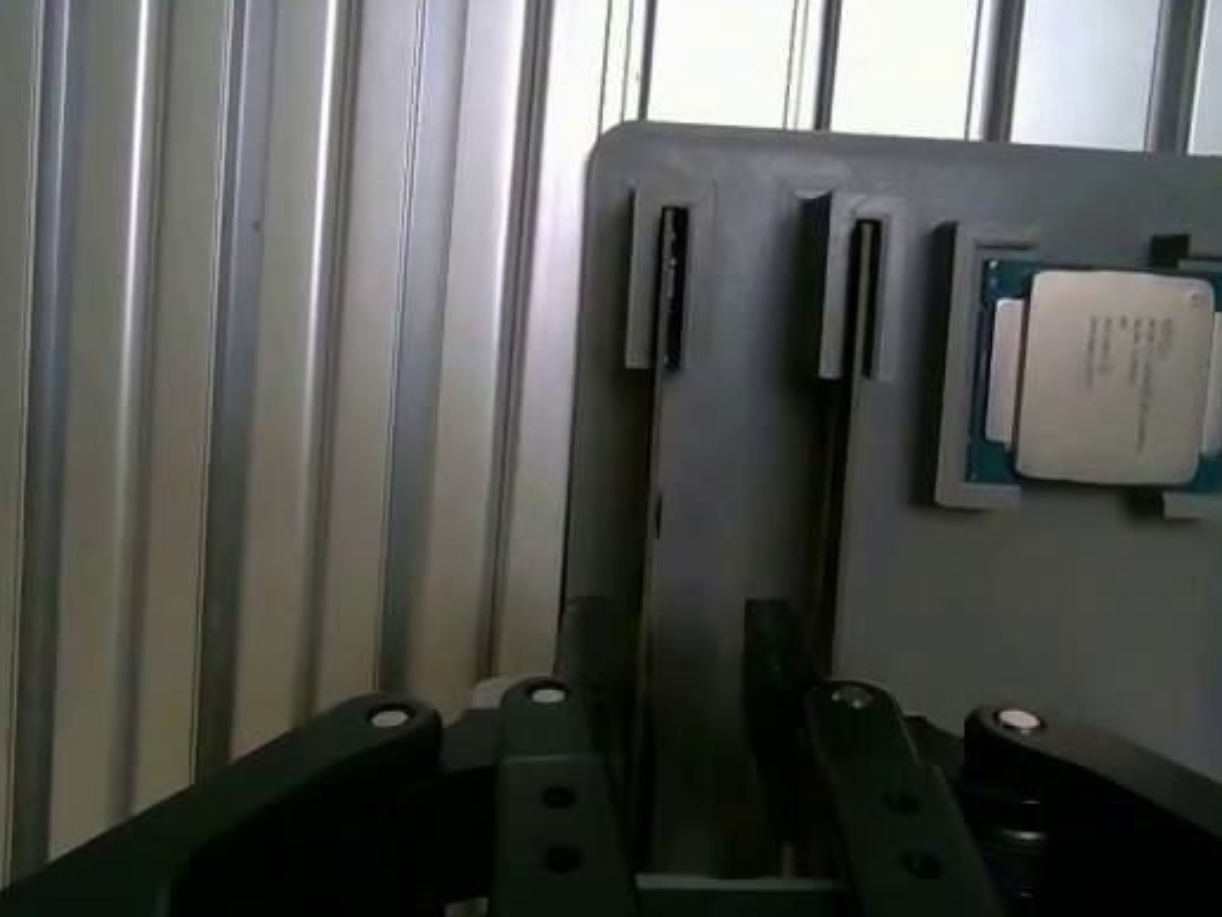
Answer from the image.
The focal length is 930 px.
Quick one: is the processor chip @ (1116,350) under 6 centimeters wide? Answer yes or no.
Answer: Yes.
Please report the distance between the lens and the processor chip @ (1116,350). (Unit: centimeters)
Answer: 18 centimeters.
